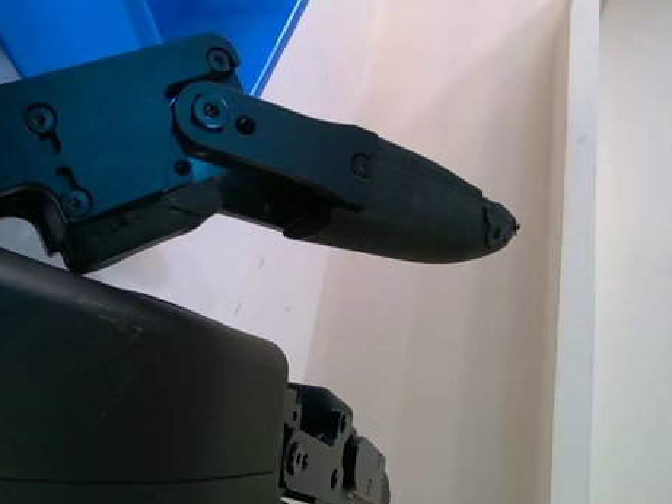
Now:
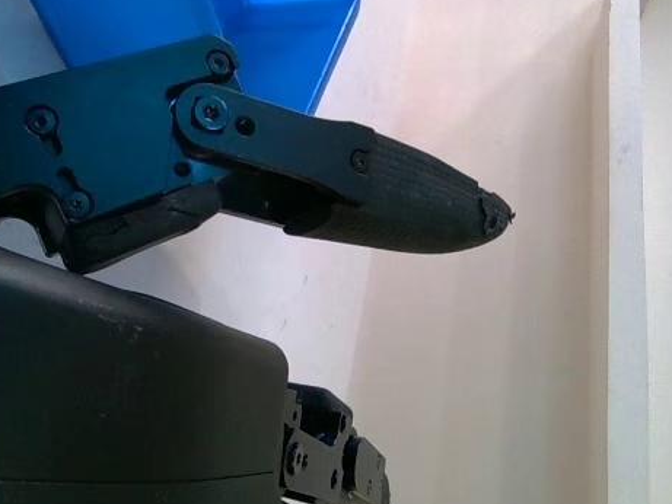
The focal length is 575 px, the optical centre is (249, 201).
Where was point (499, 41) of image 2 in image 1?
[464, 29]
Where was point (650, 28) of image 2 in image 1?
[612, 19]
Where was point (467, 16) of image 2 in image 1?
[434, 4]
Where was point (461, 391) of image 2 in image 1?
[416, 374]
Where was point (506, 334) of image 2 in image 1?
[461, 319]
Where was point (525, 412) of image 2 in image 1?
[476, 396]
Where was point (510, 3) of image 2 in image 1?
out of view
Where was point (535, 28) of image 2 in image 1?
[500, 17]
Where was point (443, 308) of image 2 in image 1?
[401, 293]
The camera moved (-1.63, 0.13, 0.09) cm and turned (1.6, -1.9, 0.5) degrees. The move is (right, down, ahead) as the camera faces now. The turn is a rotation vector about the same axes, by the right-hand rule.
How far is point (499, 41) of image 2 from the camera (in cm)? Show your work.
In image 1: (464, 29)
Lens distortion: small
Without the rotation = (464, 29) rotated by (-1.6, 1.9, -0.5) degrees = (483, 42)
Parallax in x = 483 - 499 = -16 px
Pixels from centre = 483 - 249 = 234 px
Depth = (focal length * move right - pixels from centre * move ahead) / parallax = (575 * (-1.63) - 234 * 0.09) / (-16) = (-937.25 - 21.06) / (-16) = -958.31 / (-16) = 59.9 cm
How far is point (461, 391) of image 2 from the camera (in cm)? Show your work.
In image 1: (416, 374)
Lens distortion: small
Without the rotation = (416, 374) rotated by (-1.6, 1.9, -0.5) degrees = (440, 392)
Parallax in x = 440 - 461 = -21 px
Pixels from centre = 440 - 249 = 191 px
Depth = (focal length * move right - pixels from centre * move ahead) / parallax = (575 * (-1.63) - 191 * 0.09) / (-21) = (-937.25 - 17.19) / (-21) = -954.44 / (-21) = 45.4 cm
